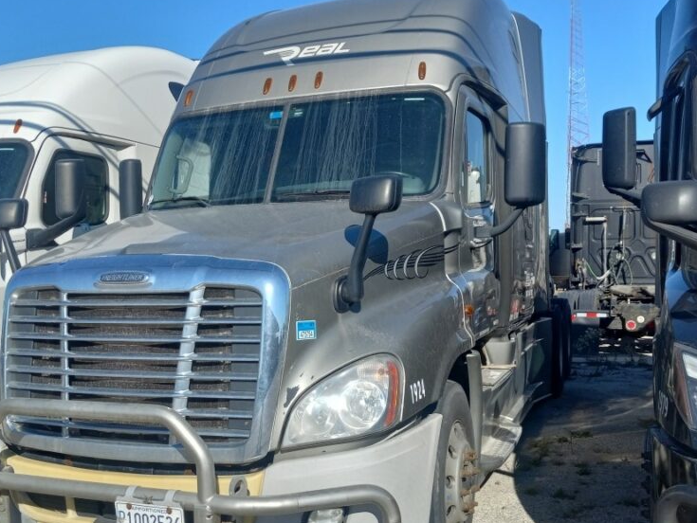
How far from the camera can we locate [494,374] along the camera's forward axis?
5767 mm

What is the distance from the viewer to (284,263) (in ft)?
11.8

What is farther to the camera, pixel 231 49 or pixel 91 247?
pixel 231 49

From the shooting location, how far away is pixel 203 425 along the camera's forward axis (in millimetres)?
3514

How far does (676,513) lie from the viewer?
3154mm

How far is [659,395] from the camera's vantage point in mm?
3739

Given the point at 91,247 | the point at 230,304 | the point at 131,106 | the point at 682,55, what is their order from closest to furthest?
the point at 230,304 < the point at 91,247 < the point at 682,55 < the point at 131,106

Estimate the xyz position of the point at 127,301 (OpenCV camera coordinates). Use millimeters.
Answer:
(-943, 172, 3626)

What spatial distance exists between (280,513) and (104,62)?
5.77m

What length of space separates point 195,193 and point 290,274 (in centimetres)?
194

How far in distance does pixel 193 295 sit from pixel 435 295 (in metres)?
1.44

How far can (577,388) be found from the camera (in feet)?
34.3

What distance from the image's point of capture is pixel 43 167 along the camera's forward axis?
6920 millimetres

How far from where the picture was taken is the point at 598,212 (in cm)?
1468

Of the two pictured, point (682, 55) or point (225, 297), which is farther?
point (682, 55)

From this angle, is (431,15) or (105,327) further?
(431,15)

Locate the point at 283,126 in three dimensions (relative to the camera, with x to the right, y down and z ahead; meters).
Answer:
(-0.41, -0.84, 5.34)

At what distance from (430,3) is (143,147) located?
3.33 metres

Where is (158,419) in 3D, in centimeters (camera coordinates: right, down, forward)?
(-72, 60, 324)

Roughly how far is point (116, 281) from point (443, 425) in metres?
1.64

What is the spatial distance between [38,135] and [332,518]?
15.6 feet

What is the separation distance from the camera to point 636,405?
8902 millimetres

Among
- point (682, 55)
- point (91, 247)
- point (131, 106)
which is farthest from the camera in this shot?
point (131, 106)
